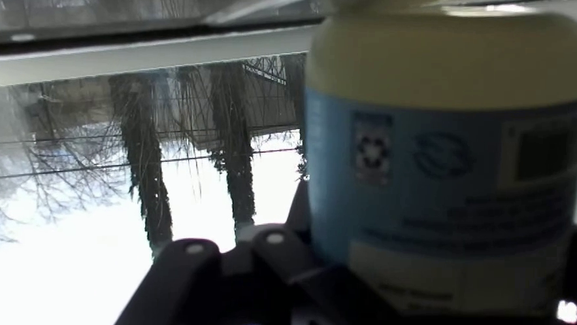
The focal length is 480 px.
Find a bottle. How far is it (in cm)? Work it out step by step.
Location: (448, 95)
Edges: (450, 14), (450, 312)
Size in pixels = 312 - 14 = 298 px
True size ≈ 5.8 cm
Distance from the camera = focal length * true size / size in pixels = 480 * 5.8 / 298 = 9.3 cm
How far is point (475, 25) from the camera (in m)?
0.09
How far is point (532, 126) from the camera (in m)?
0.09
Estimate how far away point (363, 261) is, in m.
0.10
